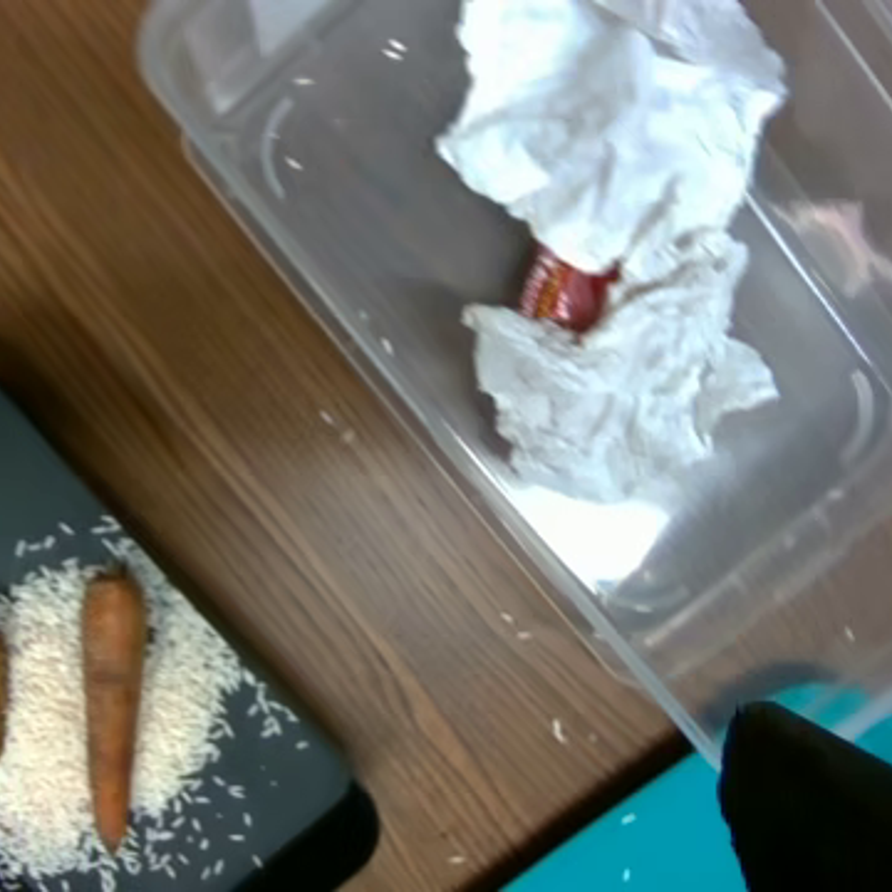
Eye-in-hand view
Does the carrot at <117, 603> lie left or right of the jaws?
Answer: It's left for the carrot at <117, 603>.
Distance from the jaw tips to the carrot at <117, 603> along the approach axis (mm)?
Answer: 195 millimetres more.
